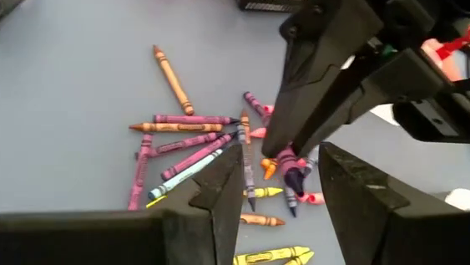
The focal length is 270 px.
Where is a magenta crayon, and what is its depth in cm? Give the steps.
Pixel: (224, 140)
Endpoints: (162, 178), (235, 133)
Size in pixels = √((235 − 162)² + (178 − 133)²) = 86 px
Physical size ≈ 8.8 cm
Distance from the camera = focal length × physical size ÷ size in pixels = 270 × 8.8 ÷ 86 = 27.6 cm
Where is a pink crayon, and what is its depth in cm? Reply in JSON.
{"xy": [159, 118], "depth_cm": 27.0}
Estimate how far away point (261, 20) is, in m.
0.40
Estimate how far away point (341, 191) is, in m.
0.08
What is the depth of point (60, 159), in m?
0.23
